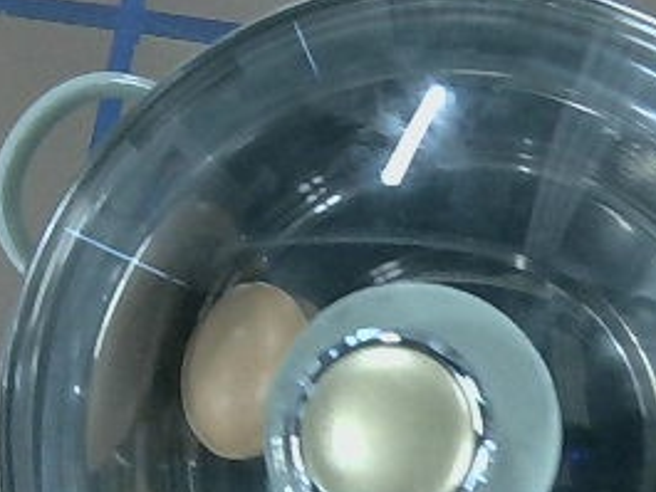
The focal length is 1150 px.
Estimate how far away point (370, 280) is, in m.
0.40
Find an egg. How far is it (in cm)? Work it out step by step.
Pixel: (251, 327)
Endpoints: (207, 446), (264, 283)
Size in pixels = √((264 − 207)² + (446 − 283)²) = 173 px
Actual size ≈ 5.7 cm
Distance from the camera = focal length × actual size / size in pixels = 1150 × 5.7 / 173 = 37.9 cm
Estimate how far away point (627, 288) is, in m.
0.38
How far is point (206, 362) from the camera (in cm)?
37.2
